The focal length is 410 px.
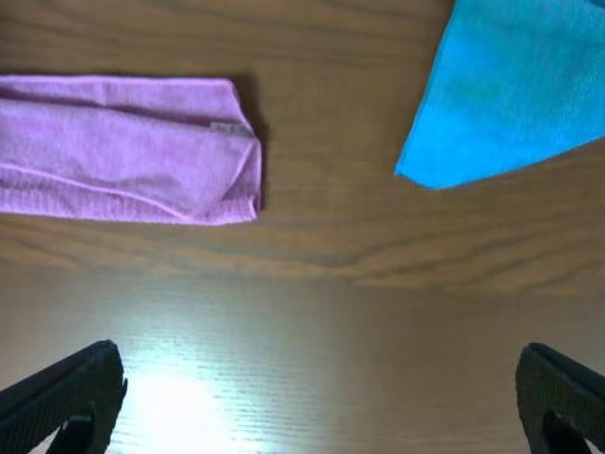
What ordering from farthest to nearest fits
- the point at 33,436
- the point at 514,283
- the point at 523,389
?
the point at 514,283, the point at 523,389, the point at 33,436

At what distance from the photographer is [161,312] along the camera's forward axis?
14.46 inches

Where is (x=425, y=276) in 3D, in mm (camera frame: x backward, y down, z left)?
(-353, 43, -107)

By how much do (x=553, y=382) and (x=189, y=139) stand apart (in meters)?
0.33

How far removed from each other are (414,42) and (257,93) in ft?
0.47

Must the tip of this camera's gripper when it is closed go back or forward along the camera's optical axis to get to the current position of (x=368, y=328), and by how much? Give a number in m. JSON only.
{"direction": "forward", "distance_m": 0.262}

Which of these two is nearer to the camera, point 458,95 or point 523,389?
point 523,389

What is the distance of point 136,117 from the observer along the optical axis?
352 mm

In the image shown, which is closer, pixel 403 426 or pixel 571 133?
pixel 571 133

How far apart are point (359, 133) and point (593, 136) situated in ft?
0.62

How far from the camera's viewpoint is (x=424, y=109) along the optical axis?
33.4 centimetres

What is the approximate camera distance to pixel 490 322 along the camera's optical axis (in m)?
0.35

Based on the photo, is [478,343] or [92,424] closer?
[92,424]

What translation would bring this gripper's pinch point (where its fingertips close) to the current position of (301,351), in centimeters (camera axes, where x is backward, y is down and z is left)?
(-26.6, 7.5, 0.3)

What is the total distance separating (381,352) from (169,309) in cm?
19.1

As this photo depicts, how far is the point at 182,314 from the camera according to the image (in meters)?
0.37

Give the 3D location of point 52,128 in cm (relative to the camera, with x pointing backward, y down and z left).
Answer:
(-35.2, -8.5, 21.3)

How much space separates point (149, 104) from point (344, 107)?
0.17 m

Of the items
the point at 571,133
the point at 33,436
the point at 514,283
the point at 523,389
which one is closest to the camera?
the point at 33,436

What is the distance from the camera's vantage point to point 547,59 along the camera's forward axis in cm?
31.9

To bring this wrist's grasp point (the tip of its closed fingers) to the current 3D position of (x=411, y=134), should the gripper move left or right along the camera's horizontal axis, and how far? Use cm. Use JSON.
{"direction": "right", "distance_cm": 8.8}

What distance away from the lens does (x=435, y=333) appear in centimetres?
35.4

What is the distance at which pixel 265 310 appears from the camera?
1.188 ft

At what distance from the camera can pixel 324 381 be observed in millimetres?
360

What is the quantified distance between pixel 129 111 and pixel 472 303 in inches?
13.56

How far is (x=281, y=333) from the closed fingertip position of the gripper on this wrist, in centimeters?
27.4

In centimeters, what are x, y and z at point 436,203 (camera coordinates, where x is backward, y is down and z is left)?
(-35.2, -2.0, -11.7)
